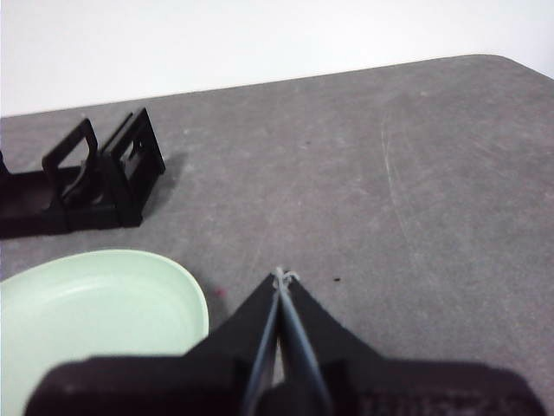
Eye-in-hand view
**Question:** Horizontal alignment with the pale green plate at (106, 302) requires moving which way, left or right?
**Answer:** Left.

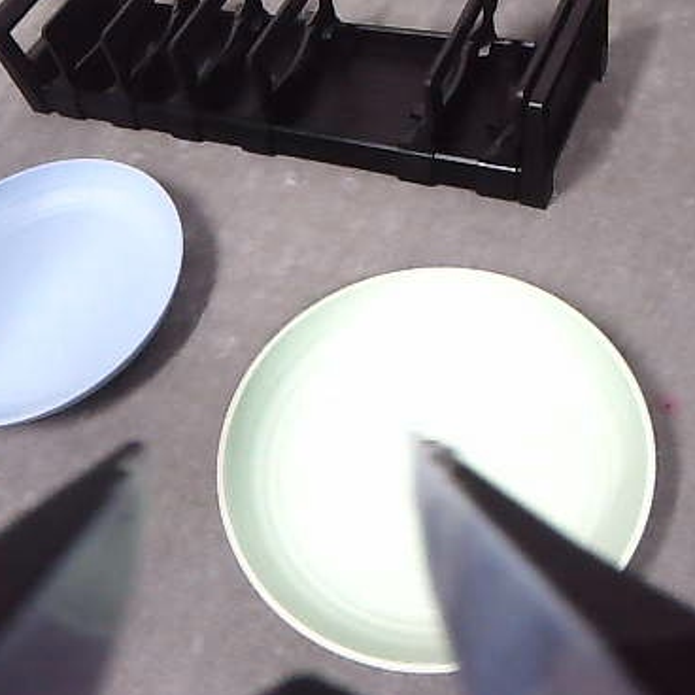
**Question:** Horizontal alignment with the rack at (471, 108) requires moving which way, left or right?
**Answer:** Right.

